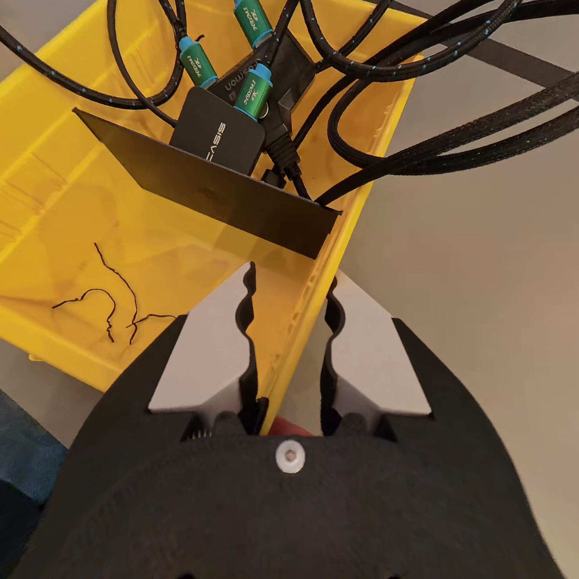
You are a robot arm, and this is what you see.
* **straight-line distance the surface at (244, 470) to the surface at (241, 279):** 79 mm
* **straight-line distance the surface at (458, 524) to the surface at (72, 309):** 258 mm
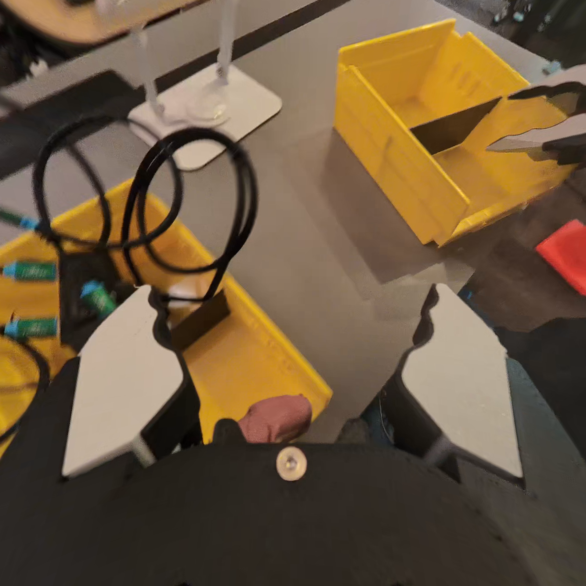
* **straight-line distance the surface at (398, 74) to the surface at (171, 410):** 555 mm
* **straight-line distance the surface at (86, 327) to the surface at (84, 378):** 202 mm
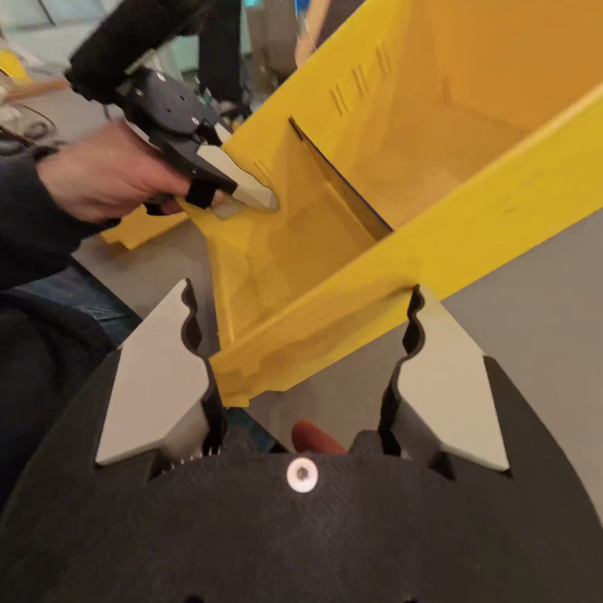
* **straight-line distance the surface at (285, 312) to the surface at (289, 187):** 204 mm
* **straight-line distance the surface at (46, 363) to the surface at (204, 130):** 248 mm
